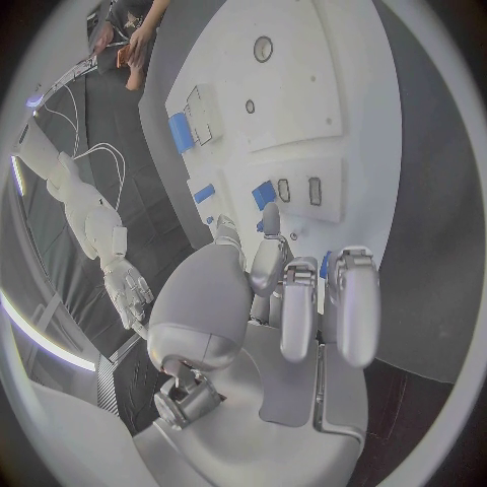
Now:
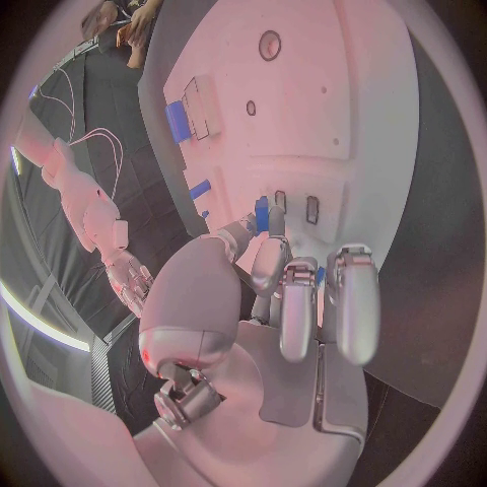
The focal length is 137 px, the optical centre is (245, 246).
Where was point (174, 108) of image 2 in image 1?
[176, 119]
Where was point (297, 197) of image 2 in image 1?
[299, 182]
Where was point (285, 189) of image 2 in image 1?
[287, 176]
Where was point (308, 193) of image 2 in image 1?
[310, 175]
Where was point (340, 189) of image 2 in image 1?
[338, 164]
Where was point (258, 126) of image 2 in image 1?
[257, 122]
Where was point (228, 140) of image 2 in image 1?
[230, 141]
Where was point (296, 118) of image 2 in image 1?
[292, 107]
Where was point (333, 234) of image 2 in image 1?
[337, 212]
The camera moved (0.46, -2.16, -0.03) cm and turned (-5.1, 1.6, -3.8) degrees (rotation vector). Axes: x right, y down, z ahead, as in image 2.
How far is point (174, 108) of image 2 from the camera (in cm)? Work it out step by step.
In image 1: (176, 119)
Lens distortion: too large to triangulate
Depth ~ 16.7 cm
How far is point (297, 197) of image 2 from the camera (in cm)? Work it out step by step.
In image 1: (299, 182)
Lens distortion: too large to triangulate
Depth ~ 12.3 cm
